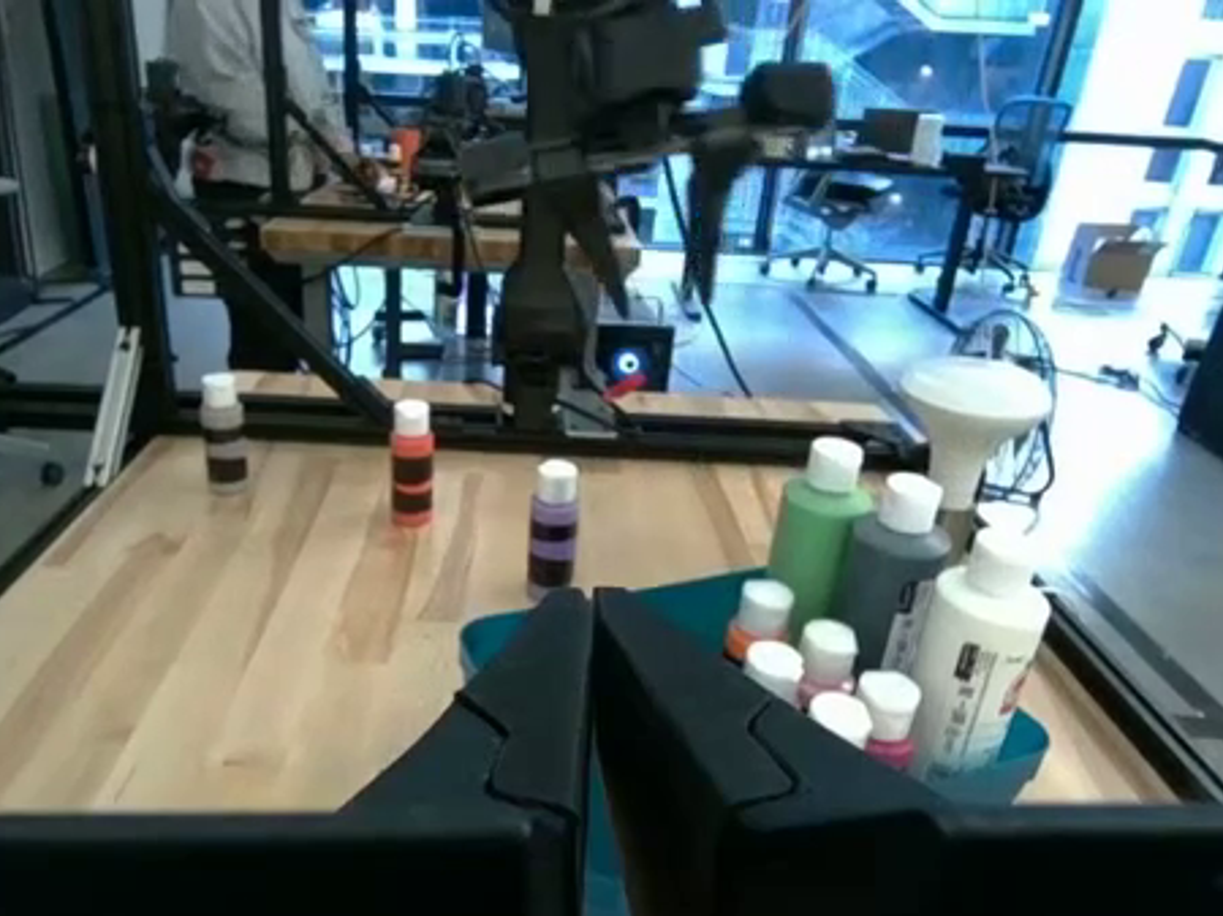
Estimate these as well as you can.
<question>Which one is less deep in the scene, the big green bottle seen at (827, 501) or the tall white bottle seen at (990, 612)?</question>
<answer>the tall white bottle</answer>
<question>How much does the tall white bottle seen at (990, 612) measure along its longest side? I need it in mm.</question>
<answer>117 mm</answer>
